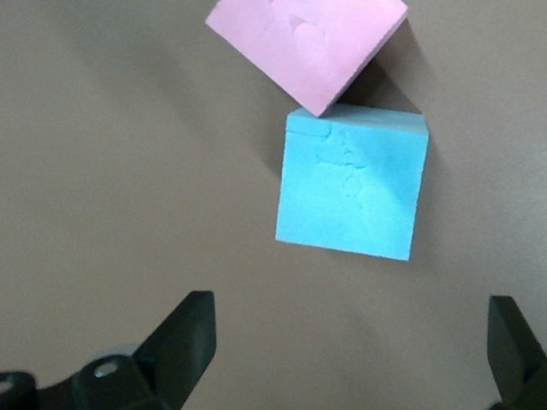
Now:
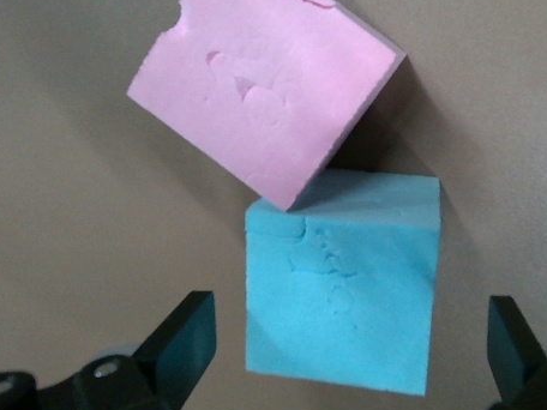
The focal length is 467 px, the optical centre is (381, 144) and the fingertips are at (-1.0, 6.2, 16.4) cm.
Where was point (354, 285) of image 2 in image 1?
[363, 174]
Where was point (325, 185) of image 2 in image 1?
[339, 110]
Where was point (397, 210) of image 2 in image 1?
[396, 125]
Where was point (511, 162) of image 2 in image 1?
[479, 105]
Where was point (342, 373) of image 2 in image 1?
[348, 242]
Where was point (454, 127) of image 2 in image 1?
[438, 76]
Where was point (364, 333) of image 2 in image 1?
[367, 212]
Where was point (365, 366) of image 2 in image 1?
[366, 237]
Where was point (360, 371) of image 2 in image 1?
[362, 240]
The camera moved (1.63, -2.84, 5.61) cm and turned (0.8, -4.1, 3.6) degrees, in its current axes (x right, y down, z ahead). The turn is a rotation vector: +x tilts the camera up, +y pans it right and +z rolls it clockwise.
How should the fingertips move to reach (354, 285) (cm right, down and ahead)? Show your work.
In image 1: (363, 174)
Lens distortion: small
Without the rotation = (363, 174) rotated by (-0.8, 4.1, -3.6) degrees = (399, 181)
Disparity in y = 181 - 285 = -104 px
Pixels from centre = 181 - 144 = 37 px
Depth = (focal length * move down - pixels from centre * move ahead) / disparity = (467 * (-2.84) - 37 * 5.61) / (-104) = (-1326.28 - 207.57) / (-104) = -1533.85 / (-104) = 14.7 cm
Right of the camera = (x - centre x) * depth / focal length = (354 - 381) * 14.7 / 467 = -0.8 cm
Down from the camera = (y - centre y) * depth / focal length = (285 - 144) * 14.7 / 467 = 4.4 cm
From the fingertips = (right, down, depth) - fingertips = (-0.8, 4.4, 14.7) - (-1.0, 6.2, 16.4) = (0.2, -1.8, -1.7) cm
Between the fingers? no
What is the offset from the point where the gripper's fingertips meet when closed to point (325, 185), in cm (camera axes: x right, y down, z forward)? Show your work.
In image 1: (339, 110)
Lens distortion: small
Without the rotation = (339, 110) rotated by (-0.8, 4.1, -3.6) degrees = (371, 118)
Disparity in y = 118 - 185 = -67 px
Pixels from centre = 118 - 144 = -26 px
Depth = (focal length * move down - pixels from centre * move ahead) / disparity = (467 * (-2.84) - (-26) * 5.61) / (-67) = (-1326.28 - (-145.86)) / (-67) = -1180.42 / (-67) = 17.6 cm
Right of the camera = (x - centre x) * depth / focal length = (325 - 381) * 17.6 / 467 = -2.1 cm
Down from the camera = (y - centre y) * depth / focal length = (185 - 144) * 17.6 / 467 = 1.5 cm
From the fingertips = (right, down, depth) - fingertips = (-2.1, 1.5, 17.6) - (-1.0, 6.2, 16.4) = (-1.1, -4.7, 1.2) cm
Between the fingers? no
